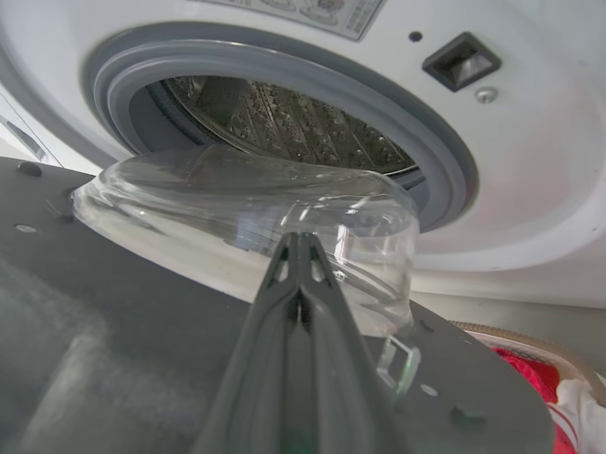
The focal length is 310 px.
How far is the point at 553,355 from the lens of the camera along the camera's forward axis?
0.346 m

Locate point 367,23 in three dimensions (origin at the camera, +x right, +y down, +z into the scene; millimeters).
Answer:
(25, -79, 119)

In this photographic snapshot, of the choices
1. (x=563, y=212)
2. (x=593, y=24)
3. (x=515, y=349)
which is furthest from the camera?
(x=515, y=349)

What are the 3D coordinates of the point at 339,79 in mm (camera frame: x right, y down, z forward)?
(18, -74, 154)

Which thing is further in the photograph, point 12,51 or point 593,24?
point 12,51

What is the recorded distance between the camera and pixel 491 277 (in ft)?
1.214

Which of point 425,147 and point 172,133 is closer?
point 425,147

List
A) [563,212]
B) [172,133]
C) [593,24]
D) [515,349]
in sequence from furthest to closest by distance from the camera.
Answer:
[515,349] → [172,133] → [563,212] → [593,24]

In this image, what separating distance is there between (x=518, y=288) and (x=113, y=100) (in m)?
0.474

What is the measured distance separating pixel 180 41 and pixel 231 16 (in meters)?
0.035

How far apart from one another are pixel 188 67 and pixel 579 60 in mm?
171

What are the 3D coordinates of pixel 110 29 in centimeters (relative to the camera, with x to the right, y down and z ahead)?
(-9.9, -10.1, 15.2)

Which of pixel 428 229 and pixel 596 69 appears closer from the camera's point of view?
pixel 596 69

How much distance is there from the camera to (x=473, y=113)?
15.3 cm

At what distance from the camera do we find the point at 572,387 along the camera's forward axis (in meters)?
0.314

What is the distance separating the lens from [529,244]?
0.273m

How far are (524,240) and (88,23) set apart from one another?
0.348 metres

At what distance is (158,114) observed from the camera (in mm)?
316

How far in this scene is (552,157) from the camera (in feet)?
0.538

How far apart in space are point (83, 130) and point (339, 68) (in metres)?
0.288

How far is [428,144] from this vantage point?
18.7 cm

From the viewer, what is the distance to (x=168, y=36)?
0.150 meters
